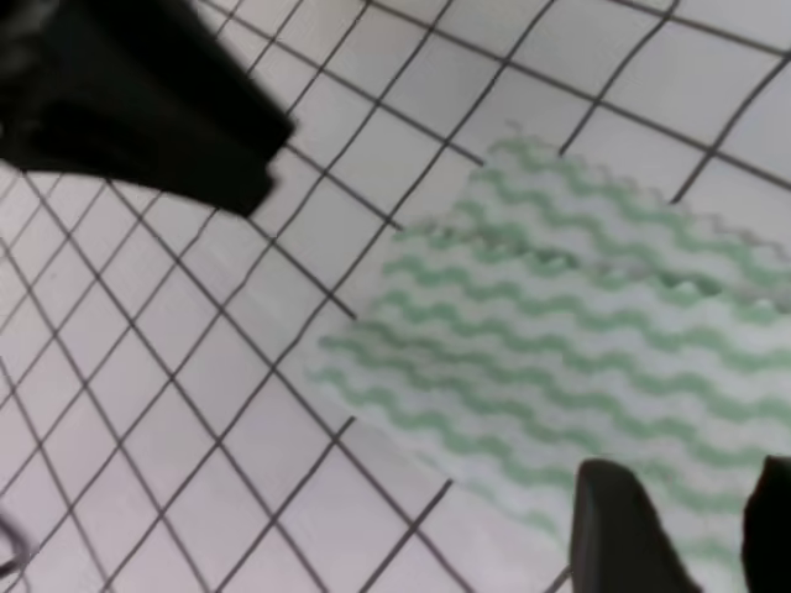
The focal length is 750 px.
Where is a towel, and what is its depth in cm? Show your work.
Location: (566, 320)
Edges: (509, 515), (651, 193)
Size in the image = sqrt((651 - 509)**2 + (515 - 193)**2) = 352 px
Actual size ~ 11.4 cm
Distance = focal length * actual size / size in the image = 750 * 11.4 / 352 = 24.3 cm
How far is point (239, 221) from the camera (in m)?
0.352
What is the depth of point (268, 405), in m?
0.304
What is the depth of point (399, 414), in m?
0.269
